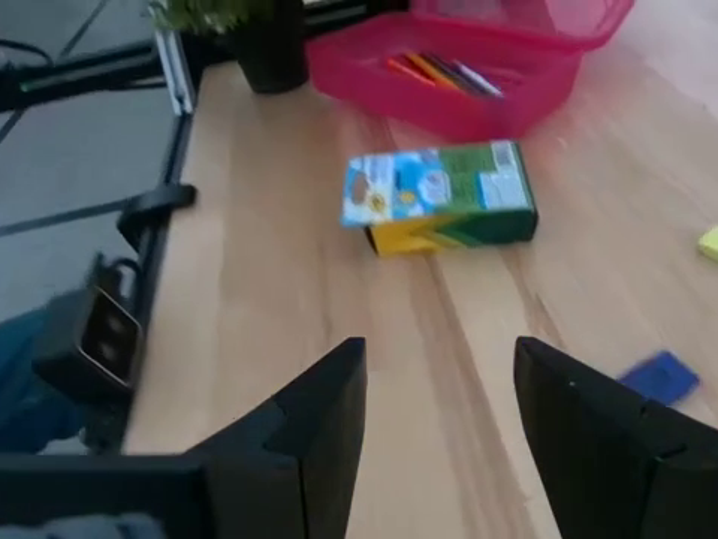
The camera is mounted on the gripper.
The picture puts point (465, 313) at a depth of 26.7 centimetres.
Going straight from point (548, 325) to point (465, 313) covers 4.4 centimetres.
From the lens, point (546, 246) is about 28.9 centimetres away.
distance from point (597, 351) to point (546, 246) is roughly 7.7 centimetres
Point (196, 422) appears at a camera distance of 25.5 centimetres.
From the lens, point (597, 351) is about 23.5 centimetres away.
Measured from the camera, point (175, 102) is 50.7 centimetres away.
